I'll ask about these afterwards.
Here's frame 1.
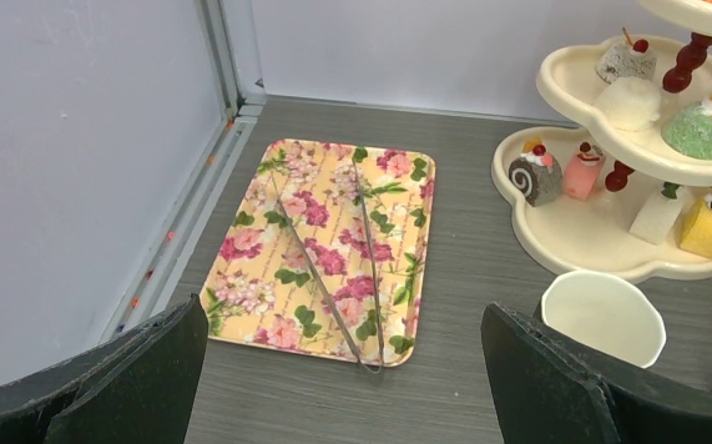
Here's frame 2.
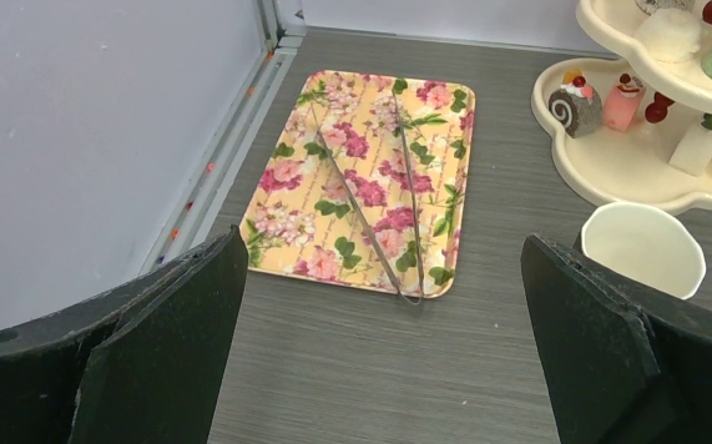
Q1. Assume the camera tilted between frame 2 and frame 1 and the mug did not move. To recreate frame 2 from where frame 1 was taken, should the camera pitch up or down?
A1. down

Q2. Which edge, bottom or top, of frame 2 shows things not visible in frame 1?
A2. bottom

